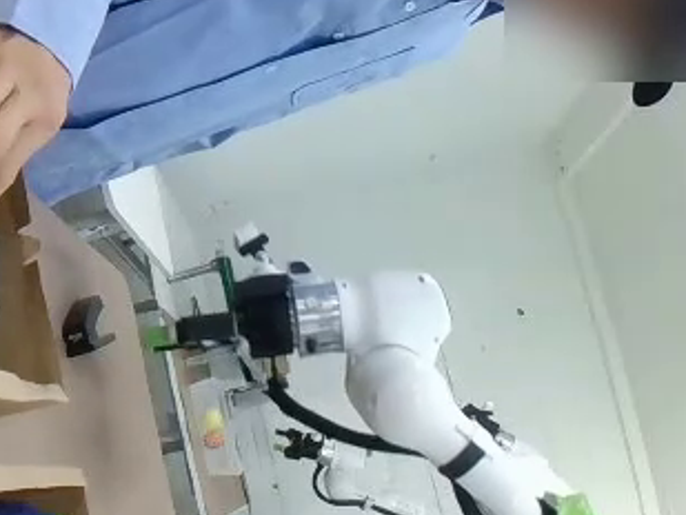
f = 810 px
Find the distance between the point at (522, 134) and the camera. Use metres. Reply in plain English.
The point at (522, 134) appears at a camera distance of 3.58 meters.
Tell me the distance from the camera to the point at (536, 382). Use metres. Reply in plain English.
The point at (536, 382) is at a depth of 3.49 meters.
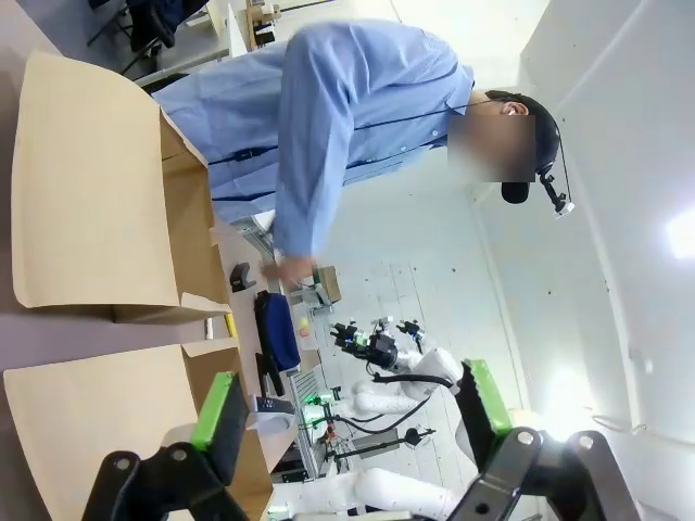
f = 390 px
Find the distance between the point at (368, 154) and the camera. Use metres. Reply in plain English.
The point at (368, 154) appears at a camera distance of 0.76 meters.
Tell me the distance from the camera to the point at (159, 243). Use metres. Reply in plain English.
The point at (159, 243) is at a depth of 0.36 meters.
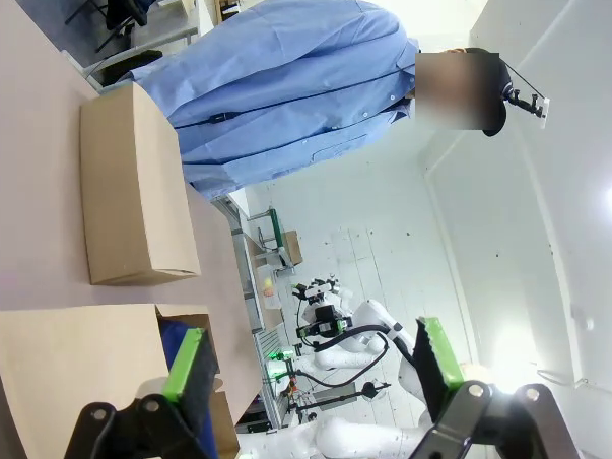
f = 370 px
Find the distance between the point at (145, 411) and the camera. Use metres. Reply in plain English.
The point at (145, 411) appears at a camera distance of 0.09 meters.
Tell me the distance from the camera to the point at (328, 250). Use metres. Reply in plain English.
The point at (328, 250) is at a depth of 3.57 meters.
